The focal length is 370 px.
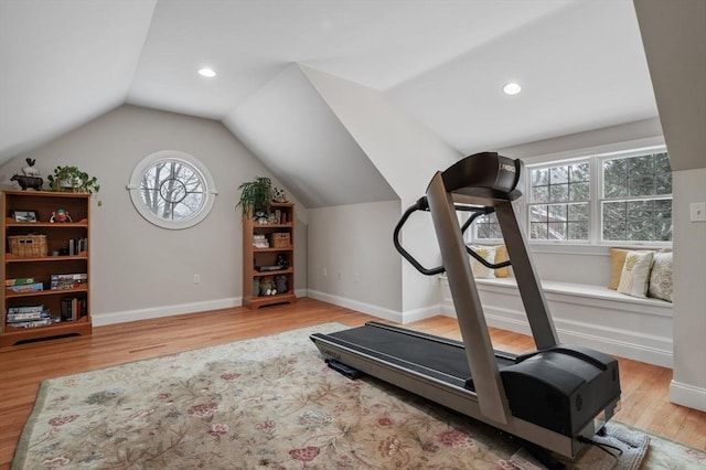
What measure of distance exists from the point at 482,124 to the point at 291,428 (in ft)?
11.8

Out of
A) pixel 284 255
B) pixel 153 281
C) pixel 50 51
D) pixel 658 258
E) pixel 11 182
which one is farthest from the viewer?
pixel 284 255

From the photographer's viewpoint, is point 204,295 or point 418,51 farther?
point 204,295

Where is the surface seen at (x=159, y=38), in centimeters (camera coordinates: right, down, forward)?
(-148, -151, 284)

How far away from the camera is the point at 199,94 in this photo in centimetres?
406

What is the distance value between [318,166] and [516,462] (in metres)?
3.73

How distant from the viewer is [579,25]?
2648 millimetres

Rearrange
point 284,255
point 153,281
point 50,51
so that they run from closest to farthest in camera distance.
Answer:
point 50,51 < point 153,281 < point 284,255

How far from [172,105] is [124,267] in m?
2.00

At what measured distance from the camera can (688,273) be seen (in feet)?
7.10

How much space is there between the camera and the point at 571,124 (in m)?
3.75

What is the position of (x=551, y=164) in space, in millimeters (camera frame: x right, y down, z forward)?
(2236, -791, 4188)

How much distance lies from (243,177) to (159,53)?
2320mm

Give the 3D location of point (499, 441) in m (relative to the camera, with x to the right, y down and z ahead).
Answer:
(0.72, 1.02, 1.83)

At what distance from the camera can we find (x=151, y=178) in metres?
4.64

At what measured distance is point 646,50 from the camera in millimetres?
1783

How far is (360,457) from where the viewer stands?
173cm

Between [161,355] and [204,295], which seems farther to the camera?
[204,295]

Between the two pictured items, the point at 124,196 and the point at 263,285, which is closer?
the point at 124,196

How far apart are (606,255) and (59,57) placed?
4.75 m

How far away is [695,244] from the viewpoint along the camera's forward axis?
84.4 inches

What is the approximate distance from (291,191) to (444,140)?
2.42 m

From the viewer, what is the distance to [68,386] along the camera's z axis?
252 cm
